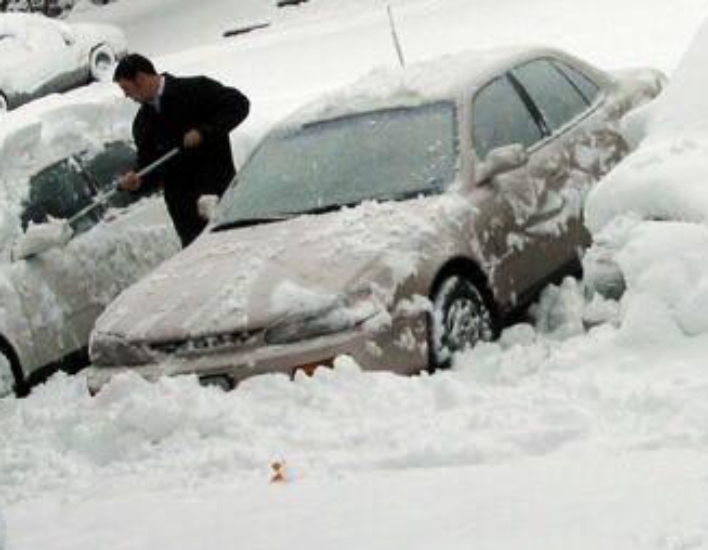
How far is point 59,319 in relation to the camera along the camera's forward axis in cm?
925

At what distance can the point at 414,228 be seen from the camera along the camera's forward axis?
7.46 metres

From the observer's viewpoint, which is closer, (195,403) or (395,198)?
(195,403)

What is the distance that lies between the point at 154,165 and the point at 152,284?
5.56ft

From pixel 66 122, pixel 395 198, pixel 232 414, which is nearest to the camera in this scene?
pixel 232 414

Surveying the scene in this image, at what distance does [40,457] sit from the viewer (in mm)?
6756

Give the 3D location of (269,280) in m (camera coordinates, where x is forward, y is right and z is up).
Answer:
(7.33, -0.39, -0.02)

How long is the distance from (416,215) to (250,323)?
3.32 ft

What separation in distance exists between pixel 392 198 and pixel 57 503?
255cm

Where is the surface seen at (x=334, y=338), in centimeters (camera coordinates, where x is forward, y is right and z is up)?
(702, -9, -28)

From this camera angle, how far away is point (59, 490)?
20.8 ft

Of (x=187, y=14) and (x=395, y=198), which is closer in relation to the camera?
(x=395, y=198)

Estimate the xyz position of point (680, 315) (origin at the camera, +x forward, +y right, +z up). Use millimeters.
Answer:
(6430, 1344, -165)

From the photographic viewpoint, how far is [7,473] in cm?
666

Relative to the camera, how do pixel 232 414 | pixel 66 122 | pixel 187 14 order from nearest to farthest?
pixel 232 414, pixel 66 122, pixel 187 14

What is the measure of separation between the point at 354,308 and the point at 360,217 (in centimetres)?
76

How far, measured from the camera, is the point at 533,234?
8.08 meters

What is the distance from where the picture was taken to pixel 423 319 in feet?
23.8

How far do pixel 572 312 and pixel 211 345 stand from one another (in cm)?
191

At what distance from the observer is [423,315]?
7251mm

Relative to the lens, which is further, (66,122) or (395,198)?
(66,122)

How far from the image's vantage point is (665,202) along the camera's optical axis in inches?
270

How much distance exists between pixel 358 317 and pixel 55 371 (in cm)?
290
